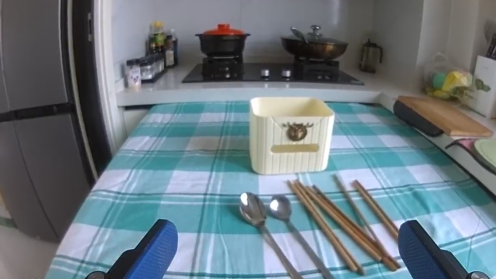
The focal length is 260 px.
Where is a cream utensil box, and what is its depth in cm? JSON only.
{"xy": [290, 131], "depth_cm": 48.3}
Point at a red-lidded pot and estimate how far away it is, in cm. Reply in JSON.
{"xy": [221, 41], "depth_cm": 100.6}
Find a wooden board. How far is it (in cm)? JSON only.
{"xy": [443, 114], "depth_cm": 72.8}
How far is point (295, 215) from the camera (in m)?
0.420
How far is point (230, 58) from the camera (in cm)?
108.0
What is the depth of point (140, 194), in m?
0.424
